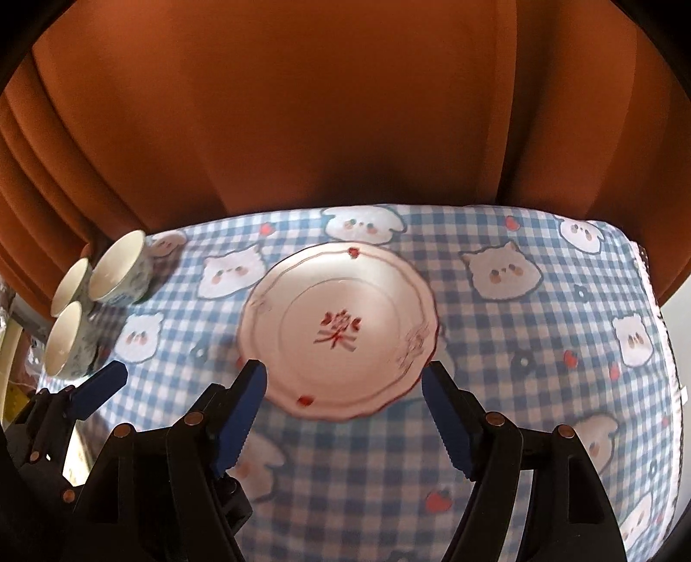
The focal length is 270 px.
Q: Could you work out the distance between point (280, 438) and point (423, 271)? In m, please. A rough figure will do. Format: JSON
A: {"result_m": 0.22}
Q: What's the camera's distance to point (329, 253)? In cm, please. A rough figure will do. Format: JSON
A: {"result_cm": 27}
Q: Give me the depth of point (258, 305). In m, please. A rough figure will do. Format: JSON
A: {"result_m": 0.25}
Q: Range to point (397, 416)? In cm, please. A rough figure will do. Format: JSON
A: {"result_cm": 20}
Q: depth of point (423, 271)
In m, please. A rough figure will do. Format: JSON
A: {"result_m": 0.28}
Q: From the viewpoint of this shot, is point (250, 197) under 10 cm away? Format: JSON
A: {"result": false}
